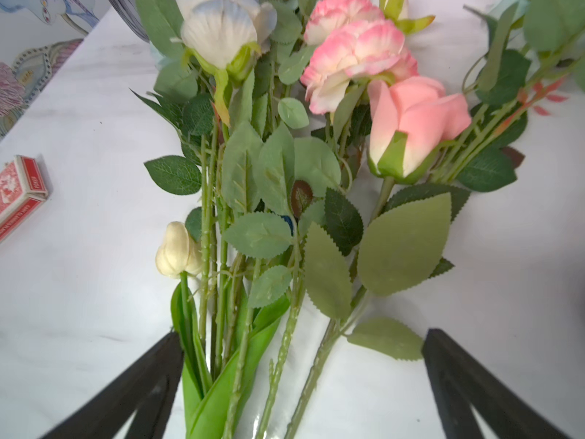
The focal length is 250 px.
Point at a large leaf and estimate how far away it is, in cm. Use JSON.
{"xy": [403, 243], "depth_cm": 15.0}
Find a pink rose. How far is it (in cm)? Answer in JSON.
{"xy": [413, 108], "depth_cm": 14.1}
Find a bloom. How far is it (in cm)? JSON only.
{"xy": [364, 49], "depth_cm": 14.6}
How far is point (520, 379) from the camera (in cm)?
14.1
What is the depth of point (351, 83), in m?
0.158
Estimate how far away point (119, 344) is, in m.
0.212
